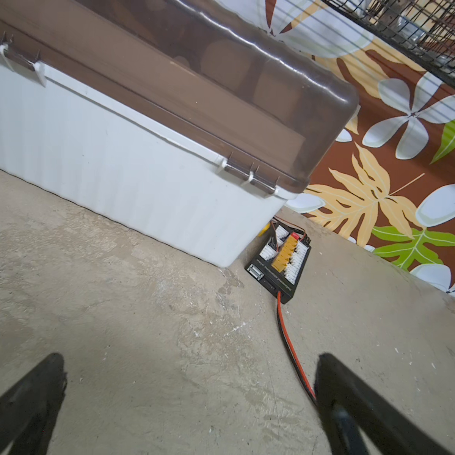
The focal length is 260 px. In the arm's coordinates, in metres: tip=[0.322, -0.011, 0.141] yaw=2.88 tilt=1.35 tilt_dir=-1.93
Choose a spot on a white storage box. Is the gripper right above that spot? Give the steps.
White storage box: at (135, 165)
Going straight down, the gripper lands at: (108, 451)
Offset right in the picture: about -0.037 m, after correcting for the viewing angle (in raw pixels, the point is right of the landing spot)
Offset up in the picture: about 0.183 m
Picture right, in the arm's axes = (cos(yaw), sin(yaw)) = (cos(2.88), sin(2.88)) = (-0.966, 0.259)
Picture up, in the arm's axes = (-sin(yaw), cos(yaw)) = (-0.259, -0.966)
Move = offset right * picture right + offset up * picture up = -0.037 * (-0.966, 0.259) + 0.183 * (-0.259, -0.966) = (-0.012, -0.186) m
New position = tip + move = (0.322, -0.011) + (-0.012, -0.186) = (0.310, -0.197) m
Length of the move = sqrt((-0.012)^2 + (-0.186)^2) = 0.186 m
Lined up (within 0.02 m)? 0.186 >= 0.02, so no
